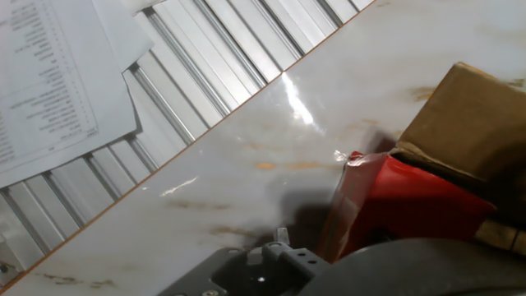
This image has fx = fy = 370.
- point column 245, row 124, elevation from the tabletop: 0.0 centimetres
